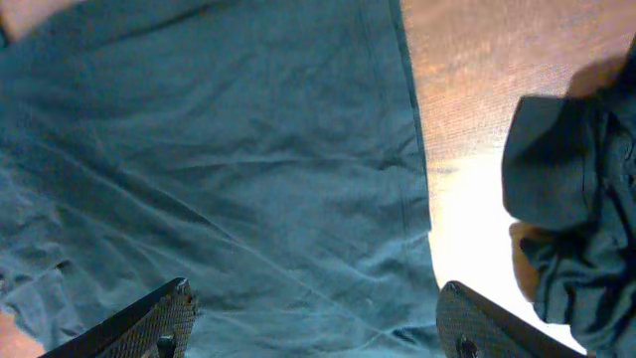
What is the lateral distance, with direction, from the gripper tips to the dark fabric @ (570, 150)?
202 millimeters right.
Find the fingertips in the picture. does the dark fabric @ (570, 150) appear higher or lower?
Higher.
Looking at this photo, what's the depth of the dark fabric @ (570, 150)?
~253 millimeters.
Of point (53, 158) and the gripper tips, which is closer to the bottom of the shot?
The gripper tips.
